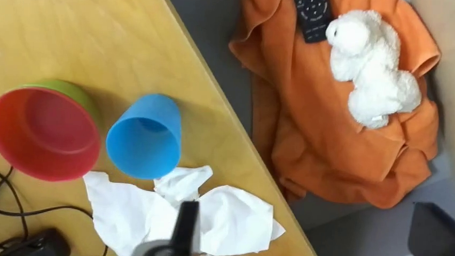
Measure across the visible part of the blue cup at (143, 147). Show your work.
True span ≈ 9.0 cm
Edge pixels: (143, 96), (143, 178)
Apparent span = 178 − 96 = 82 px
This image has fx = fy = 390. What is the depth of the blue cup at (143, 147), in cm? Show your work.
Depth = focal length × true span ÷ apparent span = 390 × 9.0 ÷ 82 = 42.8 cm
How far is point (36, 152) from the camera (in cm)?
47.7
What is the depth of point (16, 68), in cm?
44.2
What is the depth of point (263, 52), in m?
0.626
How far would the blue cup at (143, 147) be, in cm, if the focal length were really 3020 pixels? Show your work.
Depth = focal length × true span ÷ apparent span = 3020 × 9.0 ÷ 82 = 331.5 cm
